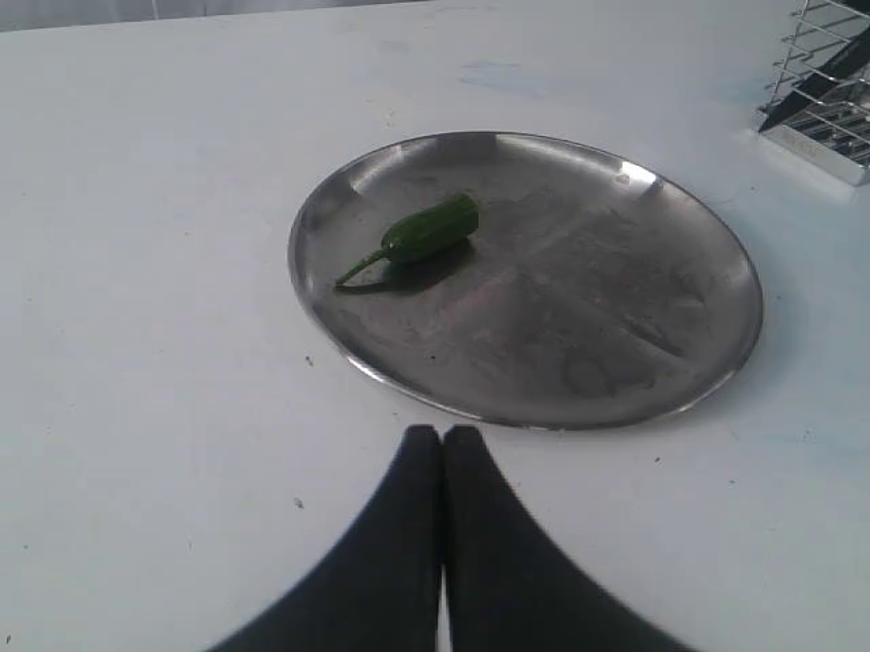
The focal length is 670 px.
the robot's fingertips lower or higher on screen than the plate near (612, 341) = lower
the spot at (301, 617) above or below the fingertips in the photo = below
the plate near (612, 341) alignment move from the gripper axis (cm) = right: 8.8, down: 6.7
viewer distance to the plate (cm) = 33.4
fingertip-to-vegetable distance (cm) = 25.5
